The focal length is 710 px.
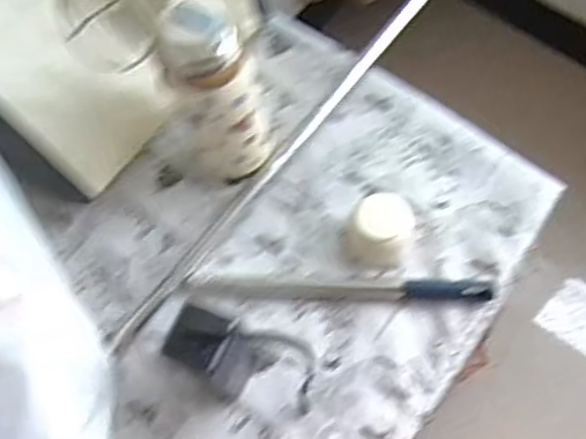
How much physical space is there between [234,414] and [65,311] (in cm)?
17.9

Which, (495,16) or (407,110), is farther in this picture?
(495,16)

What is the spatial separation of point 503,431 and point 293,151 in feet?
2.550

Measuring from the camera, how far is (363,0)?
54.84 inches

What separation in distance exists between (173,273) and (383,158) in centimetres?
24.7

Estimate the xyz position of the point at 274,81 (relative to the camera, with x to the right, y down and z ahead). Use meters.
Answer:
(-0.019, -0.153, 0.800)

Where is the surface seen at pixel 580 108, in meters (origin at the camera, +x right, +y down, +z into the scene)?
(0.680, -0.265, 1.623)

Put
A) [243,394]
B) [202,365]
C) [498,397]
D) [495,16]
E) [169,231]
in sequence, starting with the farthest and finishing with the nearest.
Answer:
[495,16], [498,397], [169,231], [243,394], [202,365]

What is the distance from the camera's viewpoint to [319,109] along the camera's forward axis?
0.780 metres

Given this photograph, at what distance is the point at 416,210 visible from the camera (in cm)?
73.6

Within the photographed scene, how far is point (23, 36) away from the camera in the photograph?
64.7cm

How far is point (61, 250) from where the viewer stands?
0.746m

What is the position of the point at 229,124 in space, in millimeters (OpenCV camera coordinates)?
(-56, -87, 662)

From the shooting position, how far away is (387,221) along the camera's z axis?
701 millimetres

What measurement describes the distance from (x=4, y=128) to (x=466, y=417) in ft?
3.079

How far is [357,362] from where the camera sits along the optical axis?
0.678 meters

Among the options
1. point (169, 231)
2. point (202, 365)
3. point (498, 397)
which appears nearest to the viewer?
point (202, 365)

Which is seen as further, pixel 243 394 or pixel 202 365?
pixel 243 394

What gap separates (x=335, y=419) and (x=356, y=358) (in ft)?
0.200

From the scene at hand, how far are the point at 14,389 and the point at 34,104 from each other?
0.252 metres

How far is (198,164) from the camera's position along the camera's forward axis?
2.527ft

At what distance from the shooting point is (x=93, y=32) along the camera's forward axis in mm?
704
